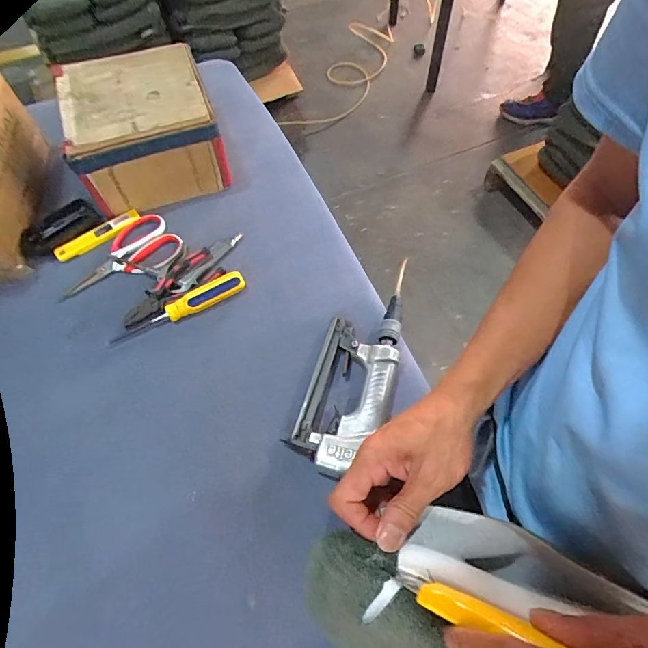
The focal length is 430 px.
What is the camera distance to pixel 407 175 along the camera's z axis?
1758mm

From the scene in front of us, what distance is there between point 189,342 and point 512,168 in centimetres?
145.1

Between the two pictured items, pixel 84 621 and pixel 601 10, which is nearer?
pixel 84 621

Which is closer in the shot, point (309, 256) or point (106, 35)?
point (309, 256)

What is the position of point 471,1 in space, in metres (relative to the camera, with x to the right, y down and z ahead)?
(0.555, -1.212, 1.599)

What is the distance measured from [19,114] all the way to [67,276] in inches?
11.98

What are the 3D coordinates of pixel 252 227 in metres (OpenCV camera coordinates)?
(-0.114, -0.154, 0.680)

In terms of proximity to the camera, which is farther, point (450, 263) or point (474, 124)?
point (474, 124)

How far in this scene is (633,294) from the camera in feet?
0.757

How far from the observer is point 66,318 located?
61.2 centimetres

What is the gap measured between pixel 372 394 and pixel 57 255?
1.715 ft

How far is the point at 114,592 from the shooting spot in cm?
45.3

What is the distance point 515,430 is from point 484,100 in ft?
6.104

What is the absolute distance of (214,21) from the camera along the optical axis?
1.666 m

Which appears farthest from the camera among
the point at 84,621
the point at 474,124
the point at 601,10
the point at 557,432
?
the point at 474,124

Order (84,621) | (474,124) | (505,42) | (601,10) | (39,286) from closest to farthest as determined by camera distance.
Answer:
(84,621)
(39,286)
(601,10)
(474,124)
(505,42)

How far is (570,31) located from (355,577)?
181.7cm

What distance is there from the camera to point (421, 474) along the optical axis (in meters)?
0.299

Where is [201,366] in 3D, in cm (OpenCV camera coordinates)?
(-16.0, 5.5, 55.9)

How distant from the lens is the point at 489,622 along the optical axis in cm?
24.0

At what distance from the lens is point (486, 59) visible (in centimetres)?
215.8

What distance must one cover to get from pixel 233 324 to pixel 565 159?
134.1 cm

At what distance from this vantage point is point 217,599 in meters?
0.439
